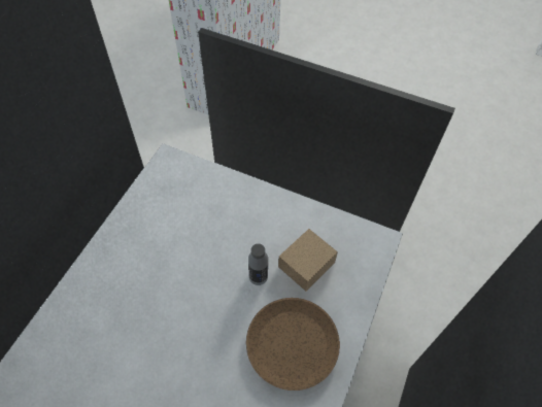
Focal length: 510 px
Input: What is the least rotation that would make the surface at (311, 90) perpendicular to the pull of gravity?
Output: Roughly 90 degrees.
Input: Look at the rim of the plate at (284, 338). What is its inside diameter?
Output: Roughly 7.4 in.
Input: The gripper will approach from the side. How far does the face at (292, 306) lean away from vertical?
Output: Roughly 52 degrees.
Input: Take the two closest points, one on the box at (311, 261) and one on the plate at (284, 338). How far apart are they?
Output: Roughly 1.1 in.
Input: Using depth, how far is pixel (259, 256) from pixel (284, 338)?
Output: Roughly 7.5 in.
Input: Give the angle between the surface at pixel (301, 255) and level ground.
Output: Roughly 0 degrees.
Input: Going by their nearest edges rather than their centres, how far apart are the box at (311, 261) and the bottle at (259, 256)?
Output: Roughly 1.2 in.
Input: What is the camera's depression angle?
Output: Roughly 57 degrees.
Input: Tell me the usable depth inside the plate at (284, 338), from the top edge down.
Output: Roughly 0.7 in.
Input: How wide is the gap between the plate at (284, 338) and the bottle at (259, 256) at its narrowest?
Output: Roughly 2.2 in.
